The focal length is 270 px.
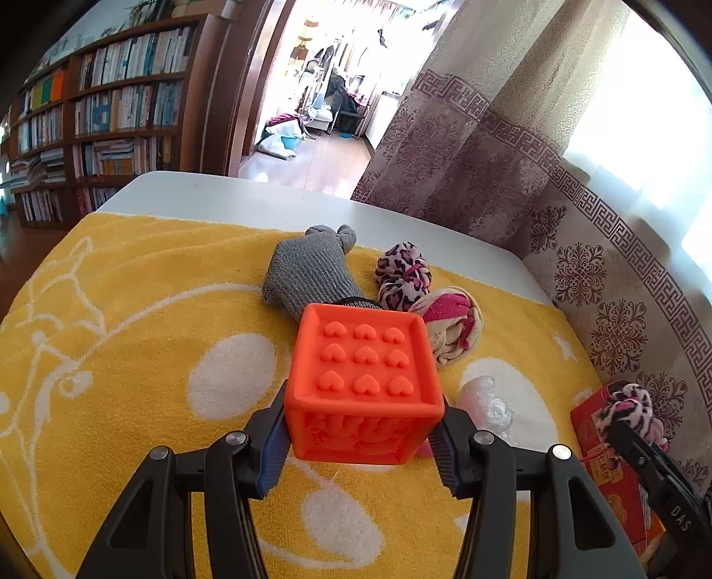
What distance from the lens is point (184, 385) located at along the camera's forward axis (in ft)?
0.477

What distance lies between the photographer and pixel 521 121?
0.351 meters

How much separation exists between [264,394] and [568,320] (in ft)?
1.736

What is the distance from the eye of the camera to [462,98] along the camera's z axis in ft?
0.982

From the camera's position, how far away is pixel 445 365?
0.711 feet

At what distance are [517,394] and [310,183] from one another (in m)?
2.226

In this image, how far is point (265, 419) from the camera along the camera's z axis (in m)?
0.085

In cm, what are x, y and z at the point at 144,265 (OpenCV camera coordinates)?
(-19.6, -4.4, 18.8)

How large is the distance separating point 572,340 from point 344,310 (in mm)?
454

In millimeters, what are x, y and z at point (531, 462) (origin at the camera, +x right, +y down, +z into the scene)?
(53, 46, 64)

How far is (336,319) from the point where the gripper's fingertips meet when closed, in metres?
0.038

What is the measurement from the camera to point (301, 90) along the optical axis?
8.575ft

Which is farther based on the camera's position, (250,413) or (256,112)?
(256,112)

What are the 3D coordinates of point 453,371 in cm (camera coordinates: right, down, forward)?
(8.4, 5.2, 23.4)

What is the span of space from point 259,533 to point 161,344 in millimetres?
139

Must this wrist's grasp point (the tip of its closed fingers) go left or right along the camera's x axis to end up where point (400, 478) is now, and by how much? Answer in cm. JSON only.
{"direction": "right", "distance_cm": 2.6}

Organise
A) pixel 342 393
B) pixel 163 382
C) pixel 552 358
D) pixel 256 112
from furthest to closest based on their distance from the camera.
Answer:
pixel 256 112 > pixel 552 358 > pixel 163 382 > pixel 342 393

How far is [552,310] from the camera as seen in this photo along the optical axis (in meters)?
0.410

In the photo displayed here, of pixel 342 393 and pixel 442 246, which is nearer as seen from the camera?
pixel 342 393

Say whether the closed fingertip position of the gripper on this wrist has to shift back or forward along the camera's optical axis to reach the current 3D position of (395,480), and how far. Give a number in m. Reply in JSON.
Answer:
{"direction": "forward", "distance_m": 0.020}

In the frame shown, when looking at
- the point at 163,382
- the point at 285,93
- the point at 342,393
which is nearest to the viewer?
the point at 342,393

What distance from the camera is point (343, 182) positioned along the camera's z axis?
89.91 inches

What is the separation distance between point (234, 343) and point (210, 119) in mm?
1277

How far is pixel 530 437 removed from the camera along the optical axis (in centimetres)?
20.6

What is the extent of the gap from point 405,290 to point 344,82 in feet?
13.317

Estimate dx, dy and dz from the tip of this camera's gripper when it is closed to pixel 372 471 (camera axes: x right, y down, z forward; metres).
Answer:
(0.008, 0.064, 0.021)

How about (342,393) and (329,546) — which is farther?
(329,546)
